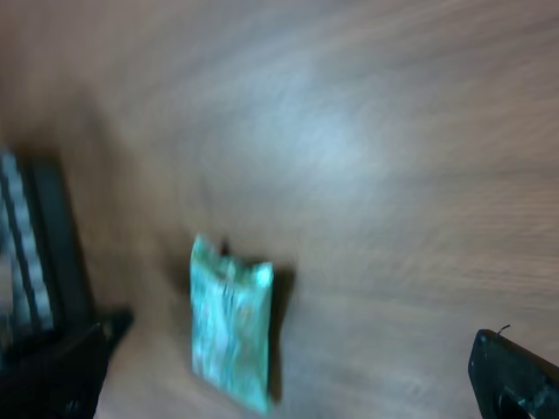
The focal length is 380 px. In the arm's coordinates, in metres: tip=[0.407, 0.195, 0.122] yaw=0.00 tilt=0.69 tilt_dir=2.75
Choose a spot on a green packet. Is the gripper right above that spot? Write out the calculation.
Green packet: pixel (231, 284)
Spot straight below the gripper: (440, 240)
Offset right in the picture ≈ -0.137 m
Offset up in the picture ≈ -0.053 m
Picture right, in the arm's axes = (cos(yaw), sin(yaw)) = (cos(0.00), sin(0.00)) = (1.000, 0.000)
Picture up, in the arm's axes = (-sin(yaw), cos(yaw)) = (0.000, 1.000)
Move = offset right * picture right + offset up * picture up = -0.137 * (1.000, 0.000) + (-0.053) * (0.000, 1.000) = (-0.137, -0.053) m
New position = tip + move = (0.407, 0.195) + (-0.137, -0.053) = (0.270, 0.142) m
Length of the move = sqrt((-0.137)^2 + (-0.053)^2) = 0.147 m
Lined up (within 0.02 m)? 0.147 >= 0.02, so no
